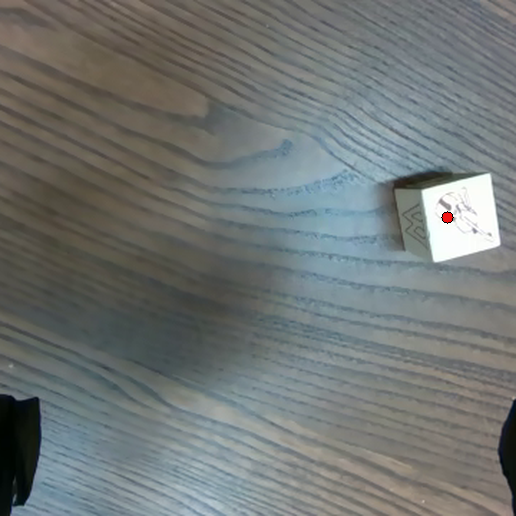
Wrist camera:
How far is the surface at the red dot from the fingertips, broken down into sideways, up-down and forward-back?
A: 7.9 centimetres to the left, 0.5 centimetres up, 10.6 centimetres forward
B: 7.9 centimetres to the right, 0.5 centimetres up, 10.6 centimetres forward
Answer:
B
